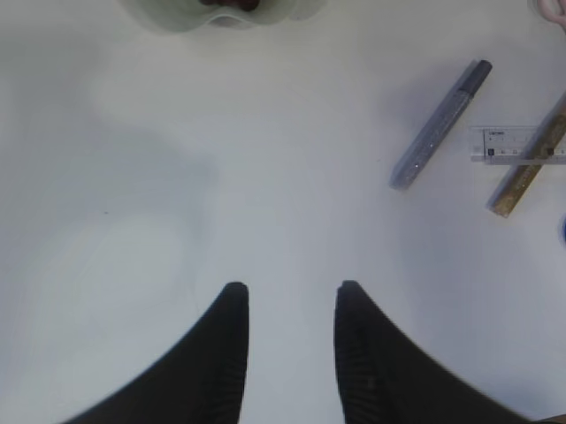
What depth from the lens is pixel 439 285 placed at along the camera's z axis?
35.4 centimetres

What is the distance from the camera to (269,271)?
34.6cm

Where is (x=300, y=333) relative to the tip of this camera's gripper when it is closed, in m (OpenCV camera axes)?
(0.011, 0.075, 0.223)

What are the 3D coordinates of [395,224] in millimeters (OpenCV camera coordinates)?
(92, 22, 356)

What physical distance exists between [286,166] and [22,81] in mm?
220

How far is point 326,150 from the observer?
0.36m

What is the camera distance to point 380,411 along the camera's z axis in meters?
0.07

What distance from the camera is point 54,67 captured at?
35.0 cm

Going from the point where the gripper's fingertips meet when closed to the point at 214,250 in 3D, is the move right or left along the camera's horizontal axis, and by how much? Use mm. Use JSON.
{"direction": "left", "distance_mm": 57}

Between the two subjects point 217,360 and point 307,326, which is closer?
point 217,360

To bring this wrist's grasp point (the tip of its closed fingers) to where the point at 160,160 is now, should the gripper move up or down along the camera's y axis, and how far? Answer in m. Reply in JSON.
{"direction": "up", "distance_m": 0.062}

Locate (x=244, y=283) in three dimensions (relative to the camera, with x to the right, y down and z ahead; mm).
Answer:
(-31, 68, 344)

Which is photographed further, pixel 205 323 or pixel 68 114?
pixel 68 114

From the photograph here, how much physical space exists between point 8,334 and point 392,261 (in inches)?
11.84

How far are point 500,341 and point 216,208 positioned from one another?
253 mm

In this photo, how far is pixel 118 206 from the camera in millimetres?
344

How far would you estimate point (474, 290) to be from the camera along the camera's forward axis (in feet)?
1.17

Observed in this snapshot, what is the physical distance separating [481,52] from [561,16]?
3.07 inches

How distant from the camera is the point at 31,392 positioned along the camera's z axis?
1.078 ft

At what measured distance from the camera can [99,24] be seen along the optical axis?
35.6cm

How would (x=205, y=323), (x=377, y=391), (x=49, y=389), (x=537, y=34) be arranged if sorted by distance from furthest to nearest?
(x=537, y=34) > (x=49, y=389) > (x=205, y=323) > (x=377, y=391)

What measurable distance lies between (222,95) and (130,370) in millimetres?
226

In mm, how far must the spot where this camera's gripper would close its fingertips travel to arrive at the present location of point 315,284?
231

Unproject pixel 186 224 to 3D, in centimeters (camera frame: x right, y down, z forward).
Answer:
(-7.7, 2.2, 34.5)

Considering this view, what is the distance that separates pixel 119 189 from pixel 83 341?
0.389ft

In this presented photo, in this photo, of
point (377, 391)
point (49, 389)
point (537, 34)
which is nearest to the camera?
point (377, 391)

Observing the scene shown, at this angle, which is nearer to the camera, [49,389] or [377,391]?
[377,391]
